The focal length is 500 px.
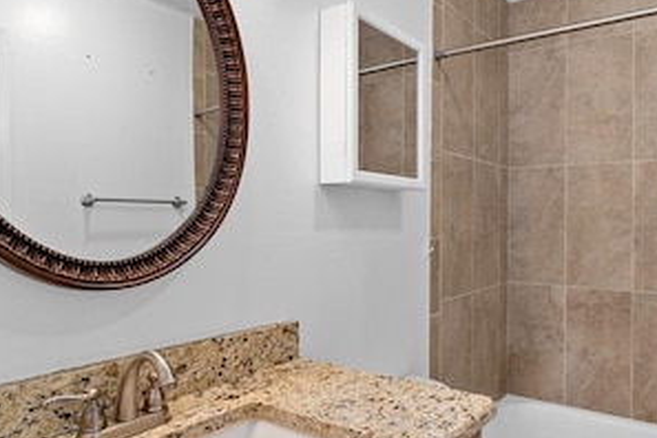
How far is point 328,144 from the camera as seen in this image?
4.41ft

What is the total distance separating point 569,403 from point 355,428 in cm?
177

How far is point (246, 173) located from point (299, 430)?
0.58 metres

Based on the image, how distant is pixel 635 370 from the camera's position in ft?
6.40

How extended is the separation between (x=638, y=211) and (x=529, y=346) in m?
0.79

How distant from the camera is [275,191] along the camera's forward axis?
49.3 inches

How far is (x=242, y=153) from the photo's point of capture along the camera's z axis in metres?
1.14

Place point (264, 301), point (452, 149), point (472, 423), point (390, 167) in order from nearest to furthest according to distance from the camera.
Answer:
1. point (472, 423)
2. point (264, 301)
3. point (390, 167)
4. point (452, 149)

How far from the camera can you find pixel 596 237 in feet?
6.86

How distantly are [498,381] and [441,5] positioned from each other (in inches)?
65.4

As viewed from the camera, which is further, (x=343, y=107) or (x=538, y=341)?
(x=538, y=341)

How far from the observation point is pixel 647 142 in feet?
6.45

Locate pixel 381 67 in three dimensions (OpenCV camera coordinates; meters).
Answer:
(0.17, -0.42, 1.44)

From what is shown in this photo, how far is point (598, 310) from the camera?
2.07m

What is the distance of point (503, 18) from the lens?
2.37 meters

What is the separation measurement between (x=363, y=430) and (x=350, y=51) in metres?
0.93

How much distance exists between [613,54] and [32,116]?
2.16 m

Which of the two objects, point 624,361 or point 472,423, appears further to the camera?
point 624,361

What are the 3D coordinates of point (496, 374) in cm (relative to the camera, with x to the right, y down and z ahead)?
(81, 74, 222)

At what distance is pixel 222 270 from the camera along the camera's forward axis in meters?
1.13

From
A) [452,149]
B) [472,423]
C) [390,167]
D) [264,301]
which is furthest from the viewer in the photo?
[452,149]

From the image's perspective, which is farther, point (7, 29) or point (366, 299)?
point (366, 299)

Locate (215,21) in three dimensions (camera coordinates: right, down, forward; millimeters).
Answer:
(-216, -407, 1114)
